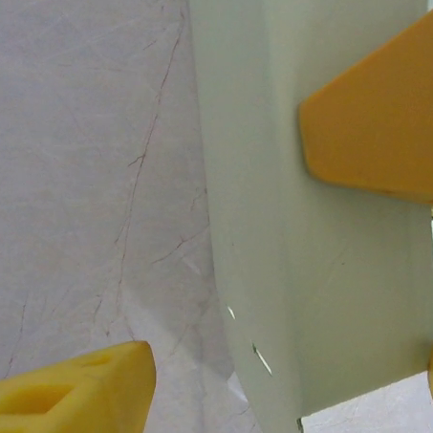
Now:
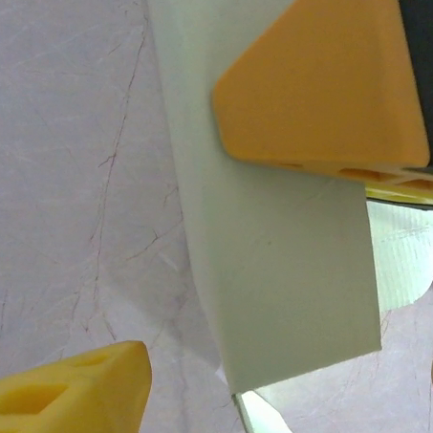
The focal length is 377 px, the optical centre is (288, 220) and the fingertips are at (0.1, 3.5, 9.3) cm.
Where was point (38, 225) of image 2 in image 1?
[63, 225]
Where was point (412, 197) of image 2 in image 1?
out of view
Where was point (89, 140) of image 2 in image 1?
[119, 138]
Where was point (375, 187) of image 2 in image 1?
out of view
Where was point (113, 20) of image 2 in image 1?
[149, 15]
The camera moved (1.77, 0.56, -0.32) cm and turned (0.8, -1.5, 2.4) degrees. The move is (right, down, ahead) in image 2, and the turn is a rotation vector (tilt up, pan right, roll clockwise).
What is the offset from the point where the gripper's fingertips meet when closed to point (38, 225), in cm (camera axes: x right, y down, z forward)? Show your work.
Same point in image 1: (63, 225)
Lens distortion: small
Corrected for the turn = (63, 225) rotated by (-0.8, 1.5, -2.4) degrees = (77, 239)
Shift in x = 77 - 38 = 39 px
Pixels from centre = 77 - 288 = -211 px
Depth = (focal length · move right - pixels from centre · move ahead) / shift = (377 · 1.77 - (-211) · (-0.32)) / 39 = (667.29 - 67.52) / 39 = 599.77 / 39 = 15.4 cm
Right of the camera = (x - centre x) · depth / focal length = (38 - 288) · 15.4 / 377 = -10.2 cm
Down from the camera = (y - centre y) · depth / focal length = (225 - 220) · 15.4 / 377 = 0.2 cm
From the fingertips = (right, down, depth) - fingertips = (-10.2, 0.2, 15.4) - (0.1, 3.5, 9.3) = (-10.3, -3.3, 6.1) cm
Would closing now pinch that exact spot? no
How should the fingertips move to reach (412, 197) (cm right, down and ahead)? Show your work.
Same point in image 1: out of view, so can't triangulate
Estimated depth ≈ 10.5 cm
Right of the camera = (x - centre x) · depth / focal length = (412 - 288) · 10.5 / 377 = 3.5 cm
Down from the camera = (y - centre y) · depth / focal length = (197 - 220) · 10.5 / 377 = -0.6 cm
From the fingertips = (right, down, depth) - fingertips = (3.5, -0.6, 10.5) - (0.1, 3.5, 9.3) = (3.4, -4.1, 1.2) cm
Would closing now pinch that exact spot? no
